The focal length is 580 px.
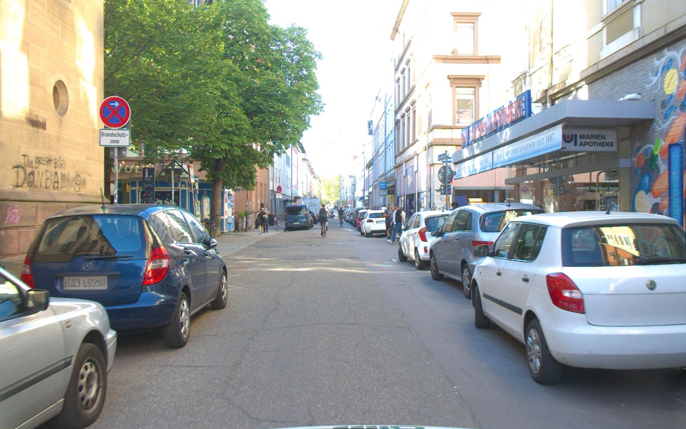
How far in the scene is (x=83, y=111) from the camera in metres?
14.2

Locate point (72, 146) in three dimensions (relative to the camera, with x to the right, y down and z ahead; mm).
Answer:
(-6505, -1461, 13586)

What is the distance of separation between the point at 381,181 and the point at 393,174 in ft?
46.7

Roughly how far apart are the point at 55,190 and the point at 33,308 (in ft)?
33.8

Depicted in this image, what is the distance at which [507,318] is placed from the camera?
20.8 ft

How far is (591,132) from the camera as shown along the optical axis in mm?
11400

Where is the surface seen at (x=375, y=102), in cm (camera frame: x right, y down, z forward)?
(331, -1262, 7055)

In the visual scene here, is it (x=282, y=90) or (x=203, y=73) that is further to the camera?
(x=282, y=90)

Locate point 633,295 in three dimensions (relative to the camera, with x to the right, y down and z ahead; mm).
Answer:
(2329, 654, 4717)

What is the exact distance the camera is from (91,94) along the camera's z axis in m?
14.6

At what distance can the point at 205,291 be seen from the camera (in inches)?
297

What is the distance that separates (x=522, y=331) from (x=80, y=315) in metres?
4.06

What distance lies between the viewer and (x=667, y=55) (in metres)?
10.1

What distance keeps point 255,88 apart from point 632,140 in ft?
64.5

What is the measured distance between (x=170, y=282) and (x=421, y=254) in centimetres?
956

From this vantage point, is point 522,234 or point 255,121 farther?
point 255,121

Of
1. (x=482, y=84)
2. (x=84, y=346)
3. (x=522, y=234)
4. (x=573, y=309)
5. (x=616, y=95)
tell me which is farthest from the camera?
(x=482, y=84)

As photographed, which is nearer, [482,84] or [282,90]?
[282,90]

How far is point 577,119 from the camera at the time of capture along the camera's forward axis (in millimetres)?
10755

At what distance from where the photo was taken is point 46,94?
12357 mm

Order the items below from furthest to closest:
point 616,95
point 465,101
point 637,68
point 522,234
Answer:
1. point 465,101
2. point 616,95
3. point 637,68
4. point 522,234

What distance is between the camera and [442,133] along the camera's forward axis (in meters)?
32.6

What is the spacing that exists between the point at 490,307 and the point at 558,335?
233 centimetres
